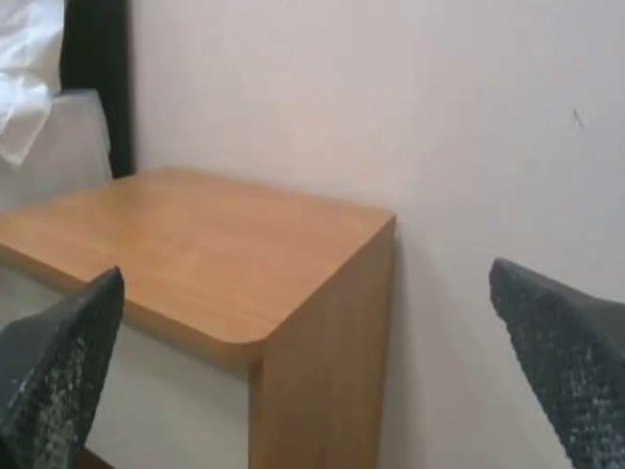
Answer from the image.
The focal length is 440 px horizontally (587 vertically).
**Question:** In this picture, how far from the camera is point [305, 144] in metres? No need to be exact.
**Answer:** 0.63 meters

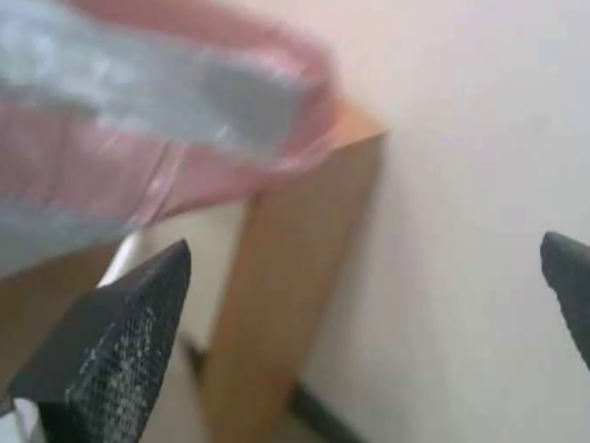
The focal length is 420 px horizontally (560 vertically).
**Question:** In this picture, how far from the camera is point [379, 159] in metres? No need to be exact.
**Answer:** 0.63 meters

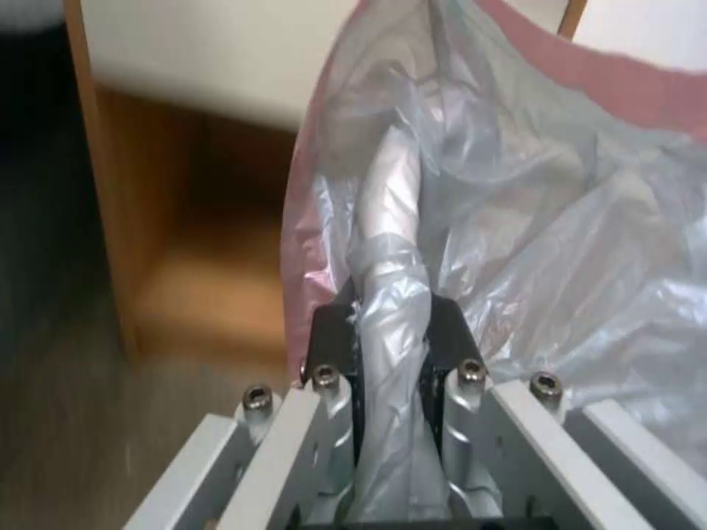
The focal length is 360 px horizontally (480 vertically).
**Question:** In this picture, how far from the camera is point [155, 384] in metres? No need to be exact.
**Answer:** 0.45 meters

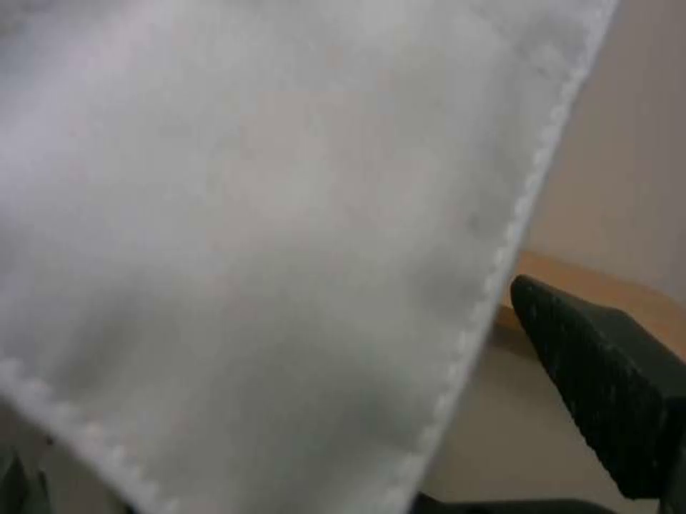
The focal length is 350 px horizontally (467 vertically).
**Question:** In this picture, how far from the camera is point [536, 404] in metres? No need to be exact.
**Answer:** 0.31 meters

